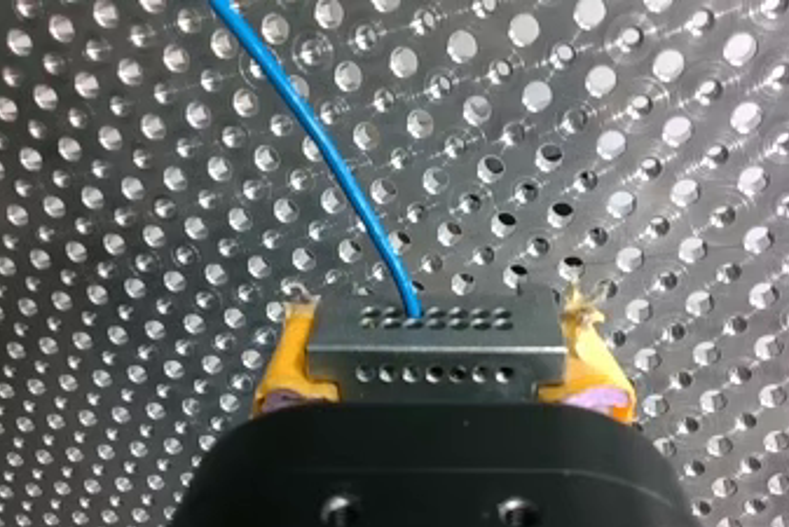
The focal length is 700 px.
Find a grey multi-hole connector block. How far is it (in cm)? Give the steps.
Position in the image: (478, 352)
Opposite edges: (307, 354), (562, 342)
Span in the image = sqrt((562 - 307)^2 + (354 - 342)^2) = 255 px
True span ≈ 4.3 cm
Depth = focal length * true span / span in the image = 700 * 4.3 / 255 = 11.8 cm
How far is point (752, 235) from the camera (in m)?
0.232
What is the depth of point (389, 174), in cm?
25.2
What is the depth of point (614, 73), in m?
0.220
